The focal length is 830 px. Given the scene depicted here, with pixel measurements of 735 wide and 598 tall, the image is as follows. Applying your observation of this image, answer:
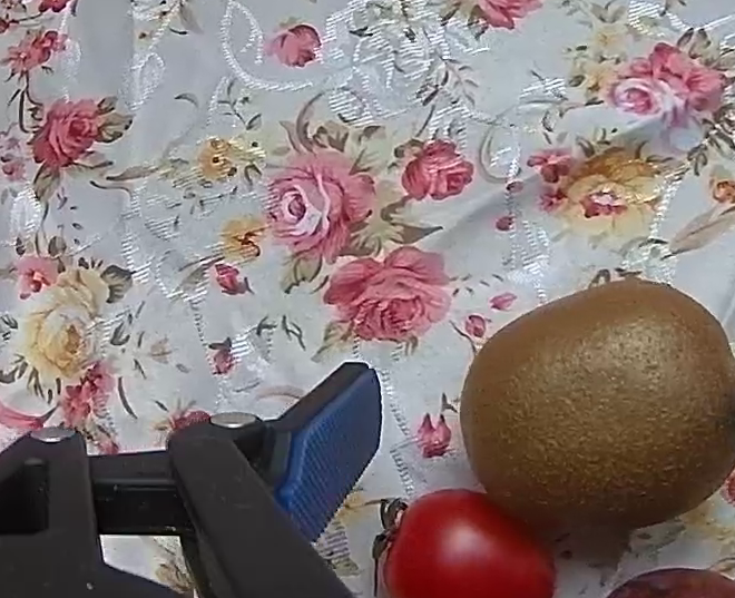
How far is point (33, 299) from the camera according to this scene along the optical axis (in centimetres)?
22.0

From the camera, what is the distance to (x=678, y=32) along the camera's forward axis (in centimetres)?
19.7

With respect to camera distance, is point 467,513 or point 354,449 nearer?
point 354,449

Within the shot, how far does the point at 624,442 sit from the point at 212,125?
13.5 centimetres

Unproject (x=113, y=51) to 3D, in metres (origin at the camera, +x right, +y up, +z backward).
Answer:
(-0.077, 0.069, -0.230)

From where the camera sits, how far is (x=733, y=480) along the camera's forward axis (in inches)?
6.96

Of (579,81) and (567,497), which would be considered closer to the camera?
(567,497)

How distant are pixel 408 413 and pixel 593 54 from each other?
10.2 centimetres

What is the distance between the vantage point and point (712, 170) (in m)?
0.19

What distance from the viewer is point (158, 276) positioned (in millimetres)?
213

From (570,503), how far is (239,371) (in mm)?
89

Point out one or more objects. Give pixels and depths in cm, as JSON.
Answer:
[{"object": "brown kiwi", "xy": [604, 402], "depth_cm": 14.7}, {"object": "plum", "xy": [676, 589], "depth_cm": 15.6}, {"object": "cherry tomato", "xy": [466, 552], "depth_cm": 16.4}]

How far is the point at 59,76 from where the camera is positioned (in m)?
0.23

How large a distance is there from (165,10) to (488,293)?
0.12 meters

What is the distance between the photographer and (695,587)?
155mm

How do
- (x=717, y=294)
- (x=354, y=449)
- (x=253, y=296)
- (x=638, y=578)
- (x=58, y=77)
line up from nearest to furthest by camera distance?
(x=354, y=449)
(x=638, y=578)
(x=717, y=294)
(x=253, y=296)
(x=58, y=77)

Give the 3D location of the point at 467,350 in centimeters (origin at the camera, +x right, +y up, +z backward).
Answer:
(2.3, -1.2, -19.5)

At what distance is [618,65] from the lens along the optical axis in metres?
0.20
